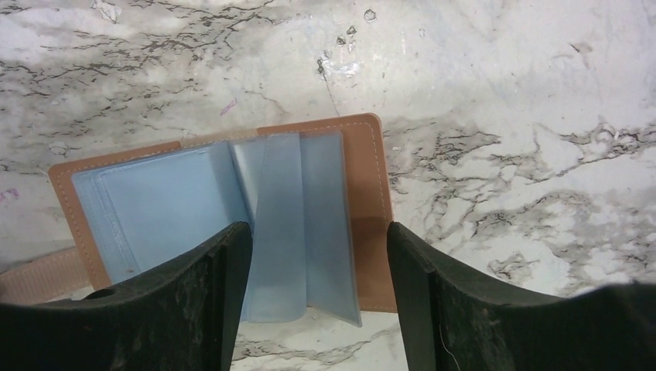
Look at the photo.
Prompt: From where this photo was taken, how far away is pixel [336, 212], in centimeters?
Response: Around 15.1 cm.

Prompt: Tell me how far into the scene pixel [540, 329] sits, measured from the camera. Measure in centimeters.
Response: Around 4.6 cm.

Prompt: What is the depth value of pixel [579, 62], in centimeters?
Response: Around 18.8 cm.

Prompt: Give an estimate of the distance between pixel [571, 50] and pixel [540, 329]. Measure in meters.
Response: Around 0.200 m.

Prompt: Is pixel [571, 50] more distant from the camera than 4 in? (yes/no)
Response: Yes.

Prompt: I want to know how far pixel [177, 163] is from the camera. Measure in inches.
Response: Around 6.2 in.

